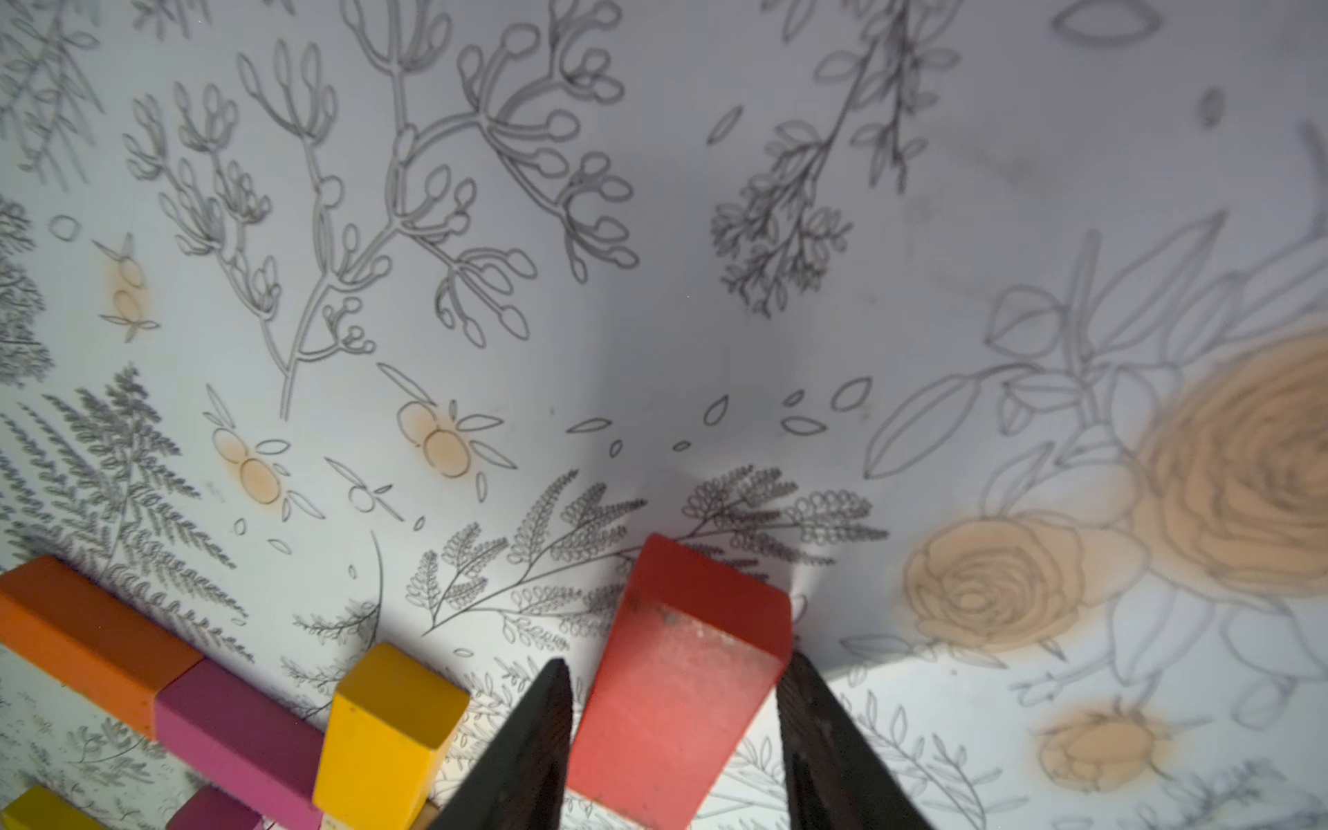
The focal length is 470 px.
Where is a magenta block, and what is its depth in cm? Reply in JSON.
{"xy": [223, 727], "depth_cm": 13.6}
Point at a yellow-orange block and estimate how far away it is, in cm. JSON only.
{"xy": [398, 710], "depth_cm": 11.3}
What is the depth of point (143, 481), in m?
0.124
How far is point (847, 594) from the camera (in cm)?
8.6
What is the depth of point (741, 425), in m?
0.079
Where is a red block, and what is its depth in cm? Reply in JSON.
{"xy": [698, 652], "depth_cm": 8.1}
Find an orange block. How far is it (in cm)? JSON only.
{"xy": [126, 667], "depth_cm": 13.7}
